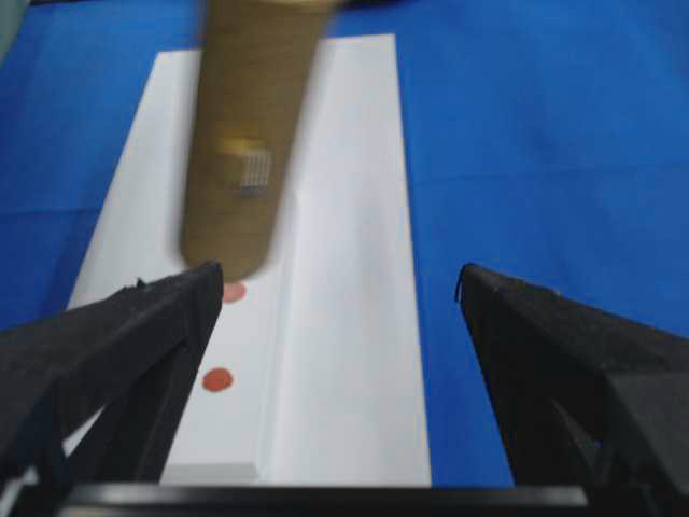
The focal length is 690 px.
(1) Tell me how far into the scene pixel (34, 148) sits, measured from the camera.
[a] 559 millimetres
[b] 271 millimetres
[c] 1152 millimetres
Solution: a
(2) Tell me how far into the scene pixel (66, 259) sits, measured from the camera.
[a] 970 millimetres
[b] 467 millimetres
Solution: b
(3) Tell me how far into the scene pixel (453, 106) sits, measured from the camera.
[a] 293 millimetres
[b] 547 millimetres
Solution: b
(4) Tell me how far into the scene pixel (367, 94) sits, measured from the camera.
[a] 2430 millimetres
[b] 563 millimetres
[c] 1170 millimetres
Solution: b
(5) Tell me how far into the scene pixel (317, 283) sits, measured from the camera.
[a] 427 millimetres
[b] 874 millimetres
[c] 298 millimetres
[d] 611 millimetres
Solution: a
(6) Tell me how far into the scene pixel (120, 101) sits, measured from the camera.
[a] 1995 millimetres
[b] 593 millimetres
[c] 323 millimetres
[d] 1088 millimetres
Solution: b
